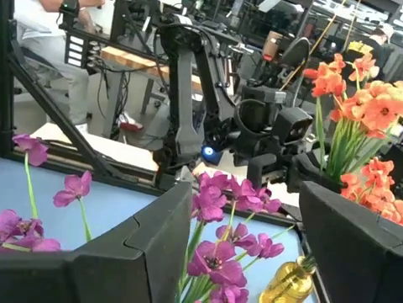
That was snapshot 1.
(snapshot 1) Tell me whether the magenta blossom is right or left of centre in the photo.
left
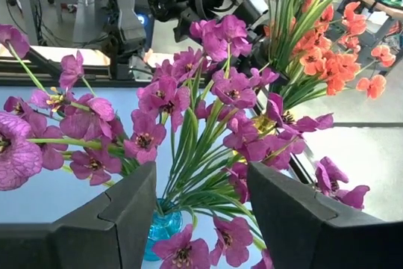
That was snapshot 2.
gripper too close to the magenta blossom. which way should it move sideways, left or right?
right
